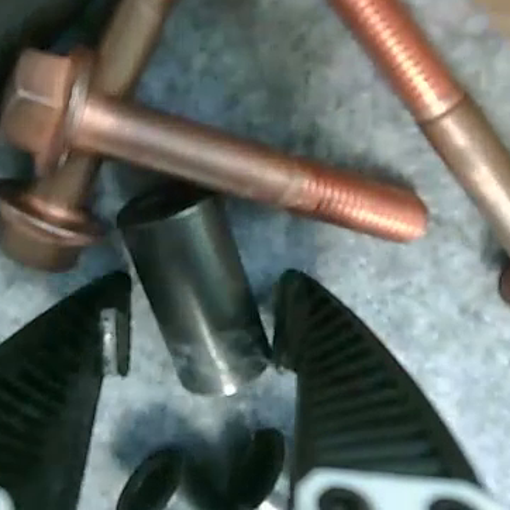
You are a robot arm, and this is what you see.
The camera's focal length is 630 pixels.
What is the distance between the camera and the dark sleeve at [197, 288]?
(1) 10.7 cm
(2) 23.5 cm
(1)
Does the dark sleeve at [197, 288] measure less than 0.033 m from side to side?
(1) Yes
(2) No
(1)
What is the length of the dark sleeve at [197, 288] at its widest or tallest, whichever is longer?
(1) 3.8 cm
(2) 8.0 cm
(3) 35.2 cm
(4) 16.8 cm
(1)
